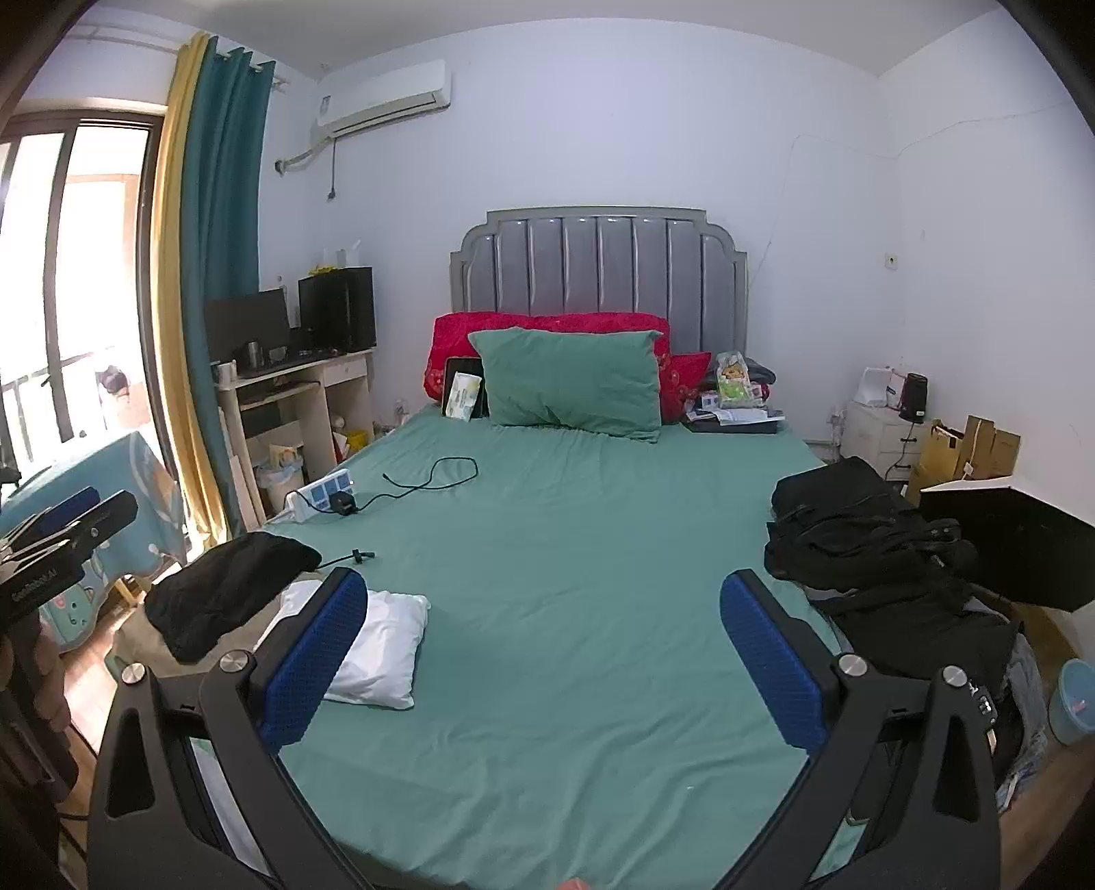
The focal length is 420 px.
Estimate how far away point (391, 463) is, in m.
1.18
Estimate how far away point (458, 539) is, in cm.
80.9
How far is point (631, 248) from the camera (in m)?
1.76
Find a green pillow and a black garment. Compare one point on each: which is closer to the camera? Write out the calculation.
Green pillow: at (580, 381), depth ≈ 136.9 cm
Black garment: at (214, 594), depth ≈ 49.0 cm
Comparison: 49.0 < 136.9
Closer to the camera: black garment
